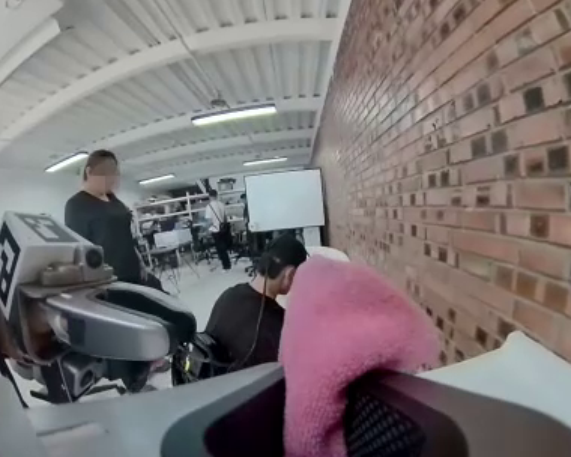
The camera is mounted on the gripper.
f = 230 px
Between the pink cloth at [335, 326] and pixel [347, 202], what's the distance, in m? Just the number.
2.01
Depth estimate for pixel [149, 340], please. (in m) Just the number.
0.12
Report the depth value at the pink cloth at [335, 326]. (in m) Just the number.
0.08
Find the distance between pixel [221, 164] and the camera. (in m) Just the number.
5.38
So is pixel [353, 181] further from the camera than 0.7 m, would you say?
yes
